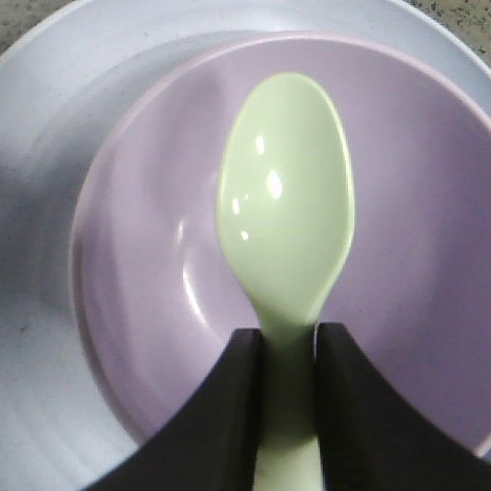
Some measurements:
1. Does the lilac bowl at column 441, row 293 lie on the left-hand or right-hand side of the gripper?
That's right.
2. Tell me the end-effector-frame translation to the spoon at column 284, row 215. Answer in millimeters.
The gripper should go 1 millimeter left, 33 millimeters up and 10 millimeters forward.
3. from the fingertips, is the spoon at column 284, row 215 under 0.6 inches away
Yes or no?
no
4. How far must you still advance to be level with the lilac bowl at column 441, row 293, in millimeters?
59 millimeters.
